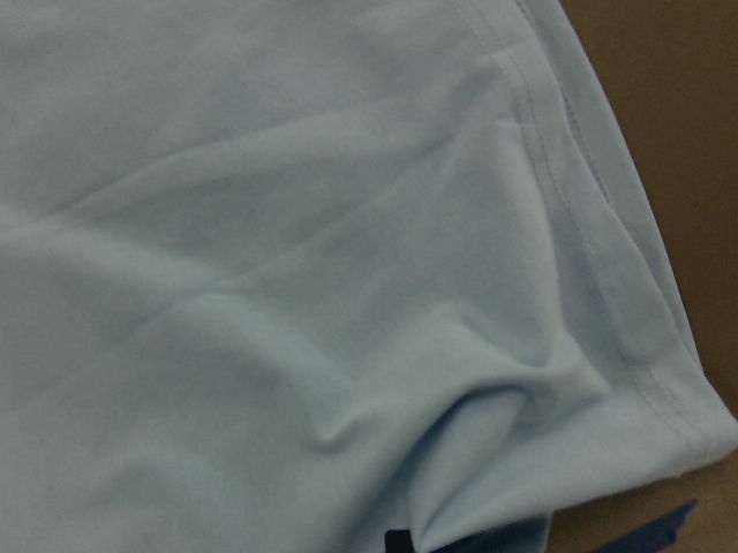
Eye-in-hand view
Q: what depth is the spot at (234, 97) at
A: Around 192 mm.
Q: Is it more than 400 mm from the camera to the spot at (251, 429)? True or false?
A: False.
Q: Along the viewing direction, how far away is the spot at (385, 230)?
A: Around 186 mm.
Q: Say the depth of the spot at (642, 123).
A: Around 184 mm.
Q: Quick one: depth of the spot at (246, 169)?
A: Around 190 mm.
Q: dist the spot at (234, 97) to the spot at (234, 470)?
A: Around 131 mm.
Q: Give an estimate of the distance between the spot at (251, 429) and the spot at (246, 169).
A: Around 91 mm.
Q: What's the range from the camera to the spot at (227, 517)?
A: Around 180 mm.
